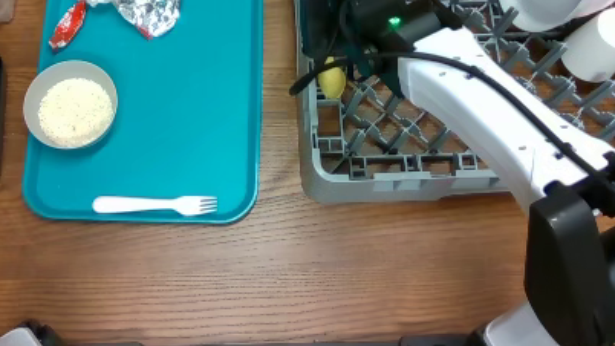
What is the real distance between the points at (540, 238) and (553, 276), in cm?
3.0
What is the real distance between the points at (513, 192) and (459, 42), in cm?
13.0
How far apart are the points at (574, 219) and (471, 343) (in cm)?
34.8
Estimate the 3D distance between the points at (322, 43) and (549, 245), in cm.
38.1
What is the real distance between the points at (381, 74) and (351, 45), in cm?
3.8
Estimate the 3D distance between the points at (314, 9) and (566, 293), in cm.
40.7
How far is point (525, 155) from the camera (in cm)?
47.6
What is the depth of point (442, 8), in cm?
60.1
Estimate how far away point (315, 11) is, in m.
0.769
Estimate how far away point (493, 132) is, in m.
0.500
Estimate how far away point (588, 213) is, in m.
0.431
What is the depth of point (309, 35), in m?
0.773
